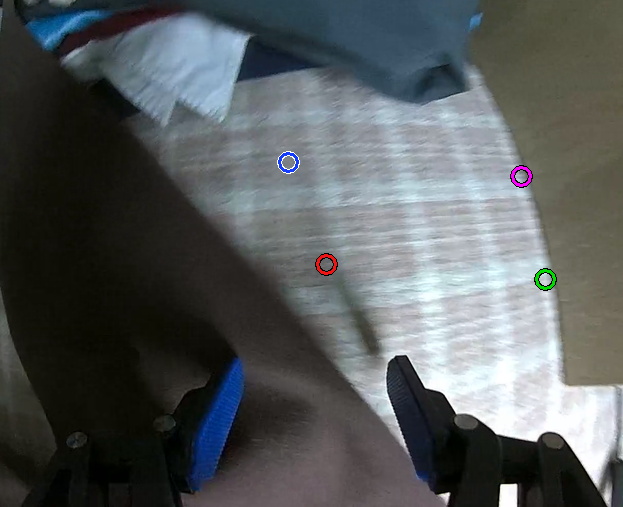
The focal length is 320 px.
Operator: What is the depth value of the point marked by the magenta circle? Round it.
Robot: 16 centimetres.
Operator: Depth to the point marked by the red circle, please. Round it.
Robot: 14 centimetres.
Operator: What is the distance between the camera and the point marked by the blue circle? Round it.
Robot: 15 centimetres.
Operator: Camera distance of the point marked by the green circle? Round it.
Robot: 15 centimetres.
